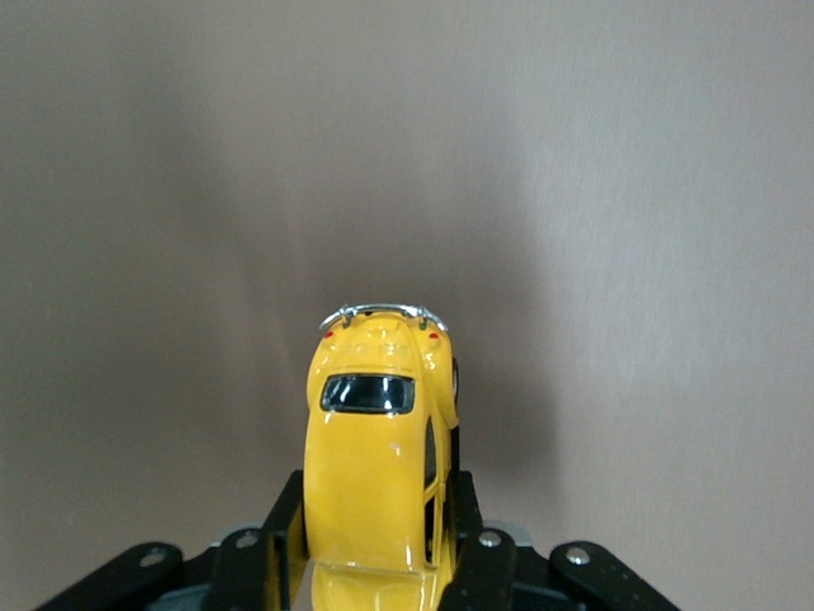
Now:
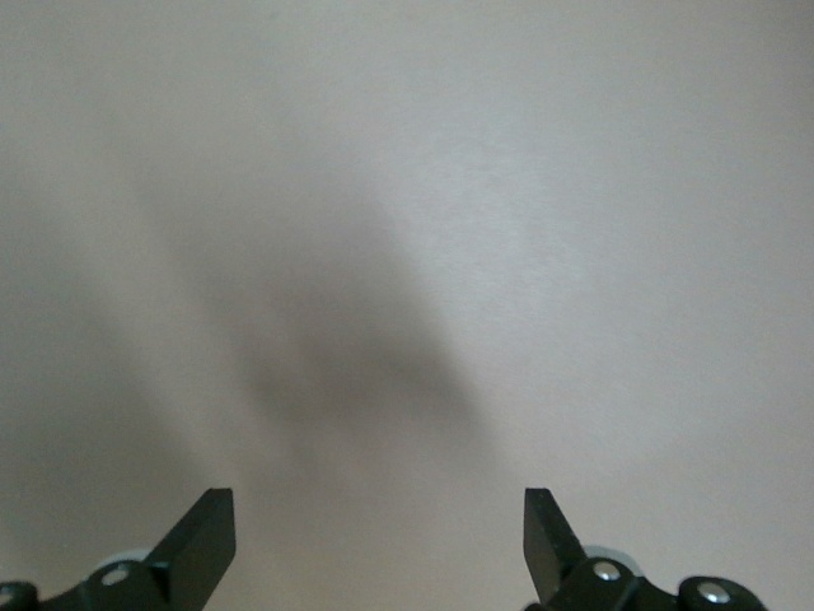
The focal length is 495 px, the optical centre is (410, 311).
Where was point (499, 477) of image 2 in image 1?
[762, 283]
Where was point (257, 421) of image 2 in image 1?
[390, 50]
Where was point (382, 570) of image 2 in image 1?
[494, 371]
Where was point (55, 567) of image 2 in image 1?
[21, 190]
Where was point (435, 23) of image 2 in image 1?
out of view
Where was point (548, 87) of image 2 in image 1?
out of view
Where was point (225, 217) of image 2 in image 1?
out of view
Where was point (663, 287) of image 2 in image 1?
out of view
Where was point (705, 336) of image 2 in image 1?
out of view
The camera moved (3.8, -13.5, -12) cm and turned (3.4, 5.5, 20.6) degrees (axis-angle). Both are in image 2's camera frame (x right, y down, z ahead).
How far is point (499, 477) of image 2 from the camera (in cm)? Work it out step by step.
Same point in image 1: (762, 283)
Lens distortion: small
Without the rotation = (762, 283) rotated by (-3.4, -5.5, -20.6) degrees = (669, 207)
Shift in y = 207 − 477 = -270 px
Pixels from centre = 207 − 311 = -104 px
Depth = (focal length × move down − pixels from centre × move ahead) ÷ shift = (495 × (-13.5) − (-104) × (-12)) ÷ (-270) = (-6682.5 − 1248) ÷ (-270) = -7930.5 ÷ (-270) = 29.4 cm
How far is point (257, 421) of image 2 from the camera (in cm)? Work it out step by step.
Same point in image 1: (390, 50)
Lens distortion: small
Without the rotation = (390, 50) rotated by (-3.4, -5.5, -20.6) degrees = (259, 113)
Shift in y = 113 − 421 = -308 px
Pixels from centre = 113 − 311 = -198 px
Depth = (focal length × move down − pixels from centre × move ahead) ÷ shift = (495 × (-13.5) − (-198) × (-12)) ÷ (-308) = (-6682.5 − 2376) ÷ (-308) = -9058.5 ÷ (-308) = 29.4 cm
